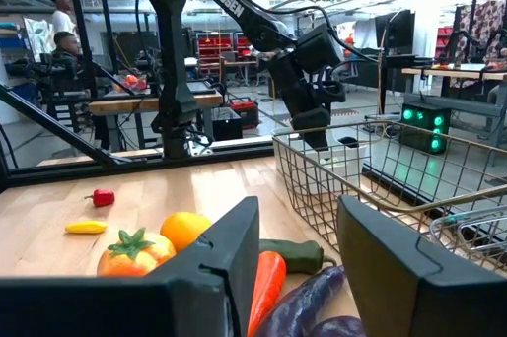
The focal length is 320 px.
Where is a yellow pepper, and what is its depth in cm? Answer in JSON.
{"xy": [92, 226], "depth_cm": 52.5}
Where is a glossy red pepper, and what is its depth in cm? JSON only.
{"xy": [103, 195], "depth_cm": 62.3}
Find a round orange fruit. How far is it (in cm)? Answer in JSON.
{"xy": [183, 226], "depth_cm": 40.3}
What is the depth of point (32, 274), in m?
0.43
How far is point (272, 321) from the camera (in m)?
0.28
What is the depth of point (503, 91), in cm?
274.2
